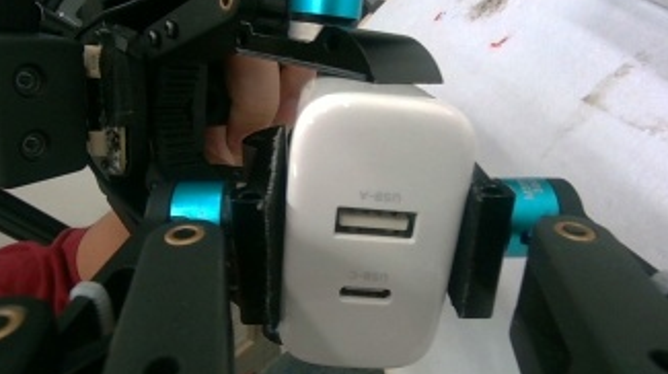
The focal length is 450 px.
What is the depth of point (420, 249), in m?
0.087
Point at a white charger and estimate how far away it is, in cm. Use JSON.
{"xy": [383, 140], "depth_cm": 7.9}
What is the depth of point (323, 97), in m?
0.078
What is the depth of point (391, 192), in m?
0.083
